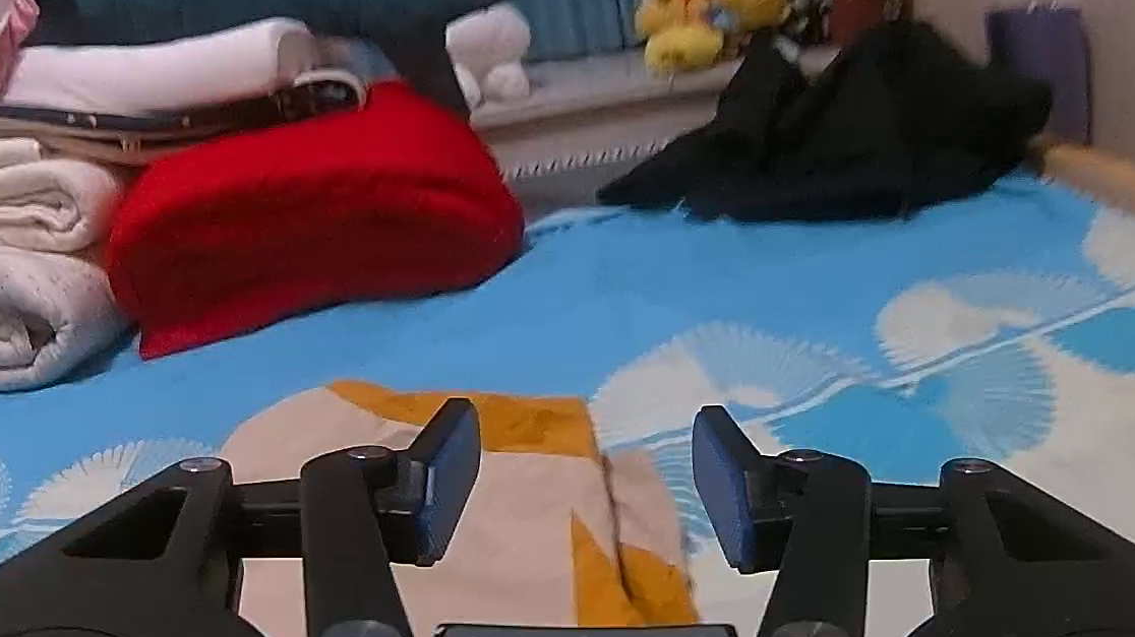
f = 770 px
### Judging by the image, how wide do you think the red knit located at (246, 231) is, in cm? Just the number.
24.9

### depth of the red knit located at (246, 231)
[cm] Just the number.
91.4

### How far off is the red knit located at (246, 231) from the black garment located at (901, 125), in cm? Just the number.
92.2

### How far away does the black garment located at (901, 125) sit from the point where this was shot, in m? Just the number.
1.048

